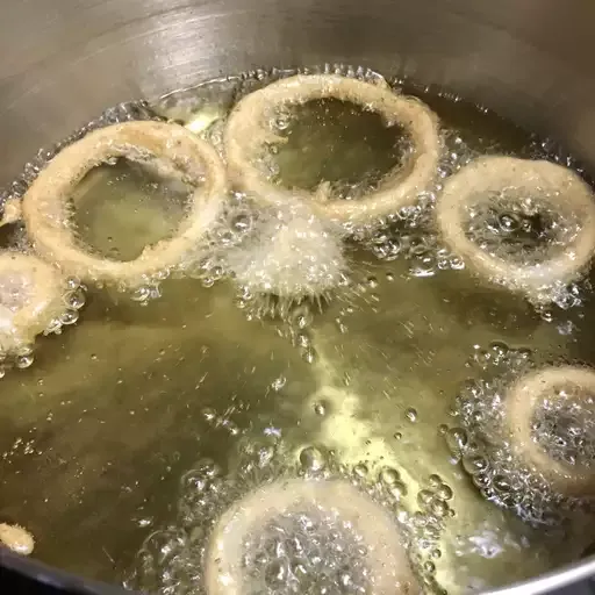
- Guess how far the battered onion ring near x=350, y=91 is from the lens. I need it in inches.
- around 19.1 inches
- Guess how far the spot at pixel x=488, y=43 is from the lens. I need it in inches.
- around 19.0 inches
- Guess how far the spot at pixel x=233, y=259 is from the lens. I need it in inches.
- around 17.6 inches
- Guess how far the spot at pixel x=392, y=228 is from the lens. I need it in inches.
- around 17.9 inches
